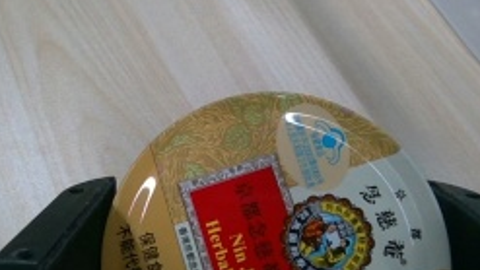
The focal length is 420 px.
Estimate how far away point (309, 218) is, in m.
0.08
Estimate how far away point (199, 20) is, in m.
0.16
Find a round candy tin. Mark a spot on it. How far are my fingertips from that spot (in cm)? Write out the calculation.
Where the fingertips would meet: at (258, 195), depth ≈ 11.2 cm
Round candy tin: at (278, 267), depth ≈ 7.8 cm
Ahead = object depth - fingertip depth = 7.8 - 11.2 = -3.4 cm
Right of the fingertips ≈ 0.1 cm
Down from the fingertips ≈ 1.1 cm
Distance = √(ahead² + right² + down²) = √((-3.4)² + 0.1² + 1.1²) = 3.6 cm
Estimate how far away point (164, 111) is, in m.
0.15
